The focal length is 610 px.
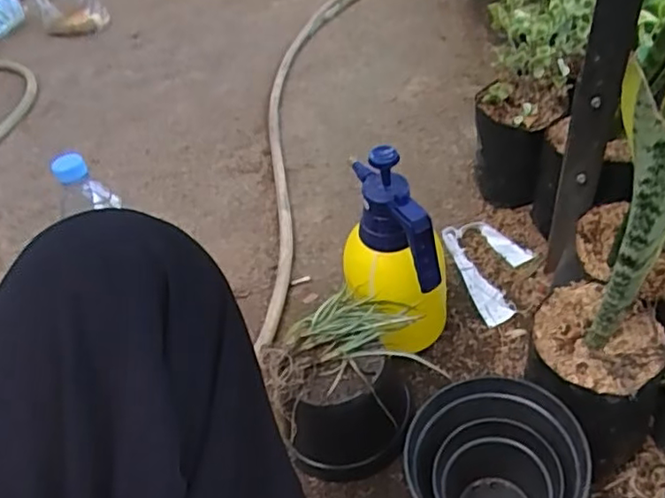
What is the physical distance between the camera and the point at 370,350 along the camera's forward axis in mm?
703

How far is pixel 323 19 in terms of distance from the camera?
62.08 inches

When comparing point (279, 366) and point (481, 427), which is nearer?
point (481, 427)

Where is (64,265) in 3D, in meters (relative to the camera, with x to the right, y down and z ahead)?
(-0.160, 0.010, 0.393)

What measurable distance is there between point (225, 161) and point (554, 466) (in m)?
0.884

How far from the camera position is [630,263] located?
508 millimetres

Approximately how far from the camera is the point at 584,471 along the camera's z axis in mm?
559

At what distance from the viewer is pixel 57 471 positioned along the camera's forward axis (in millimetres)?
366

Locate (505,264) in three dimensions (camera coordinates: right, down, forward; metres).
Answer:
(0.269, 0.023, 0.924)

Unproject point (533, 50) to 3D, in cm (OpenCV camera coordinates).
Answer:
(30.2, -29.7, 88.8)

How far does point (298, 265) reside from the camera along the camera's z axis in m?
1.022

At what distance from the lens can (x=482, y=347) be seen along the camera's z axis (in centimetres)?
84.2

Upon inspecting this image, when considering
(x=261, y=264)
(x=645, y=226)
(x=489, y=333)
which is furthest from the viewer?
(x=261, y=264)

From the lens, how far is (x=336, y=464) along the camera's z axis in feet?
2.402

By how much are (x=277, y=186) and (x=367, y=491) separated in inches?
23.81

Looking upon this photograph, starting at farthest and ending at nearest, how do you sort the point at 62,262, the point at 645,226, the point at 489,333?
1. the point at 489,333
2. the point at 645,226
3. the point at 62,262

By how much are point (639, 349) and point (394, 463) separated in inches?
12.50

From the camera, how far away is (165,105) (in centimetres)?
139.6

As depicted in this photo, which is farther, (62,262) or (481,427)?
(481,427)

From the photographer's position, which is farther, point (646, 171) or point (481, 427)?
point (481, 427)

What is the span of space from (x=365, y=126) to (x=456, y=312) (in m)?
0.534

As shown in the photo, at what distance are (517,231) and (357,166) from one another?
37.0 centimetres

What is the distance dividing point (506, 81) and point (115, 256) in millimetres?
776
